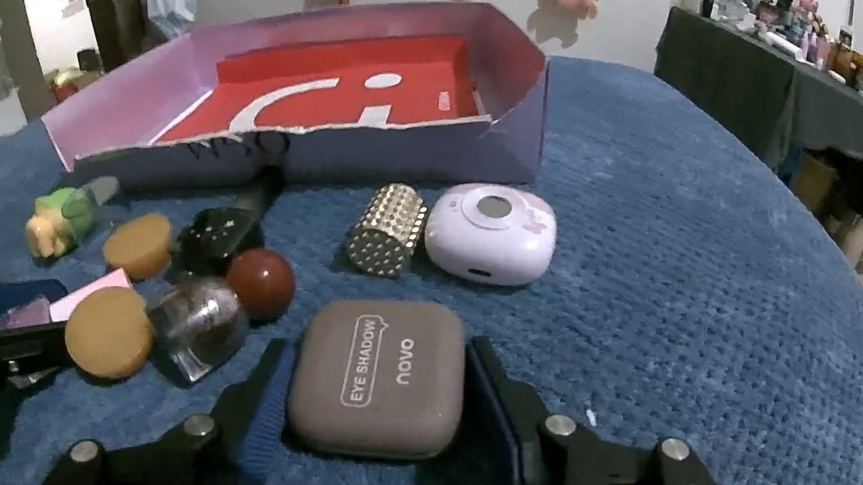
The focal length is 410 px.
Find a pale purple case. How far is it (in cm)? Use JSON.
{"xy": [488, 234], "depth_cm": 14.4}
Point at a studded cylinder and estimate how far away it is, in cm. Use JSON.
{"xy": [385, 232], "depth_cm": 14.8}
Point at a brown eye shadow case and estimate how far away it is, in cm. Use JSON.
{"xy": [377, 377], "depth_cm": 10.4}
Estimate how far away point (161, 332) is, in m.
0.117
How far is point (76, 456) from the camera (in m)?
0.057
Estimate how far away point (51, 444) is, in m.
0.103
